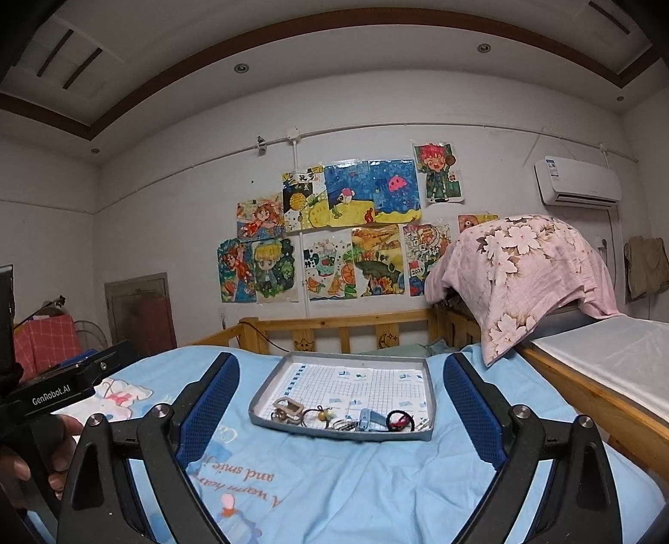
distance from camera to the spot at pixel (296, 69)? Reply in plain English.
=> The range from the camera to the spot at pixel (296, 69) is 135.7 cm.
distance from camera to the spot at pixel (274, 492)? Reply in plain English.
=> The range from the camera to the spot at pixel (274, 492) is 26.5 cm.
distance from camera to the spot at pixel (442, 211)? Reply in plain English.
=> The range from the camera to the spot at pixel (442, 211) is 132.5 cm.
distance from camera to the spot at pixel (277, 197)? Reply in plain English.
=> The range from the camera to the spot at pixel (277, 197) is 146.3 cm.
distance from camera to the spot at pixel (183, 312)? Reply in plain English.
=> The range from the camera to the spot at pixel (183, 312) is 158.4 cm.
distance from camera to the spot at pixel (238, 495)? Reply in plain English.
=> The range from the camera to the spot at pixel (238, 495) is 24.2 cm.
